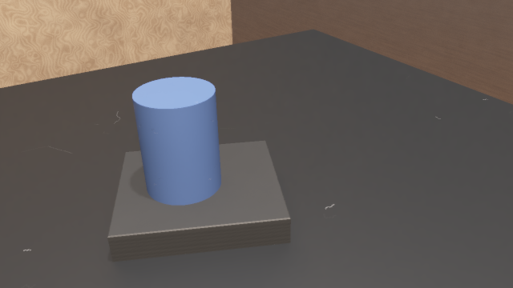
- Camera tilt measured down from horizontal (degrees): 29
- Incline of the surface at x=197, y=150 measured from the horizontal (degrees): 90
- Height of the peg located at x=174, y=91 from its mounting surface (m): 0.05
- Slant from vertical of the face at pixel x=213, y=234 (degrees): 0
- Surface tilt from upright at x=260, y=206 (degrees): 90
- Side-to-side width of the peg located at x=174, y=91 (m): 0.04
